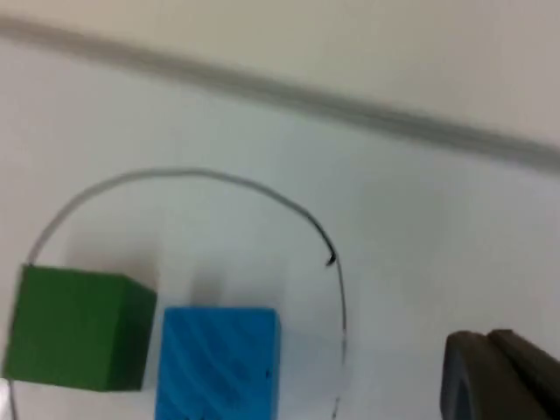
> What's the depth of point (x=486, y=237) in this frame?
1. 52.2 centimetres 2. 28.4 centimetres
2
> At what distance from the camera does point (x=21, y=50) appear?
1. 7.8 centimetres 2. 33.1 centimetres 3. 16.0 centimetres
2
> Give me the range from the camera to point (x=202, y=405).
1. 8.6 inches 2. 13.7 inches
1
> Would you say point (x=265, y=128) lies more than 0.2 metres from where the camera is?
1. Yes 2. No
1
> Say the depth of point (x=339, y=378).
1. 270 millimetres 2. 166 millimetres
1
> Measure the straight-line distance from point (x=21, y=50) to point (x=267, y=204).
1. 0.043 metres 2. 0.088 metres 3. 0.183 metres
3
